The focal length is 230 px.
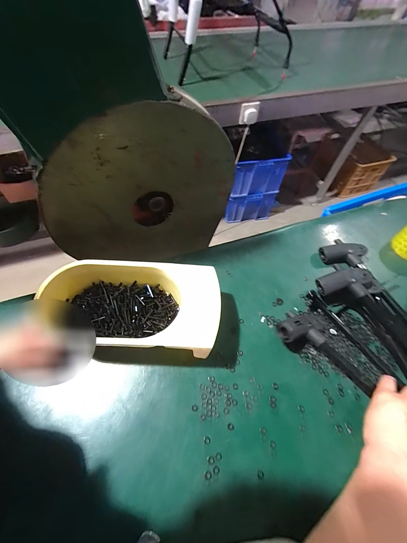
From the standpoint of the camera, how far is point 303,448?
357 millimetres

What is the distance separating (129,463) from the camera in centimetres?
33.5

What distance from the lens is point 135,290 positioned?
440 millimetres

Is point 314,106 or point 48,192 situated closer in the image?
point 48,192

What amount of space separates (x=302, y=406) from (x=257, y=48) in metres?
1.368

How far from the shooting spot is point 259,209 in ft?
4.710

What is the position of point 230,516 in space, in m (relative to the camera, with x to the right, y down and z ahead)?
(0.036, 0.327, 0.313)

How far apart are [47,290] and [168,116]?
1.138 feet

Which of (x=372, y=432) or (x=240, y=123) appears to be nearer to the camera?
(x=372, y=432)

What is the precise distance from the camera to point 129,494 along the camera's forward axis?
31.8cm

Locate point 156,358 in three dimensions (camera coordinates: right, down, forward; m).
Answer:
(-0.083, 0.153, 0.414)

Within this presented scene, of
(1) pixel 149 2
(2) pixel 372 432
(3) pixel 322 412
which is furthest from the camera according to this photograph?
(1) pixel 149 2

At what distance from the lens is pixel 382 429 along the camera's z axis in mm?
298

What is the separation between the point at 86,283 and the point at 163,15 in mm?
1044

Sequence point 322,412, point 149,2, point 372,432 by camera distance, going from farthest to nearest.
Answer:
point 149,2
point 322,412
point 372,432

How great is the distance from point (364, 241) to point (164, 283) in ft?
1.599

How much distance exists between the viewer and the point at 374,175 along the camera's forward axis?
1.534 metres

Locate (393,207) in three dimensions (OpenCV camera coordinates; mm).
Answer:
(506, -170, 624)

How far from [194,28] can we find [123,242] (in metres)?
0.755

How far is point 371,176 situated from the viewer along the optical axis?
1.535 m

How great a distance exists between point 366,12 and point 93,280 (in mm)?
2778

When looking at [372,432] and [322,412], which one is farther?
[322,412]

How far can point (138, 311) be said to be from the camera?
0.433m
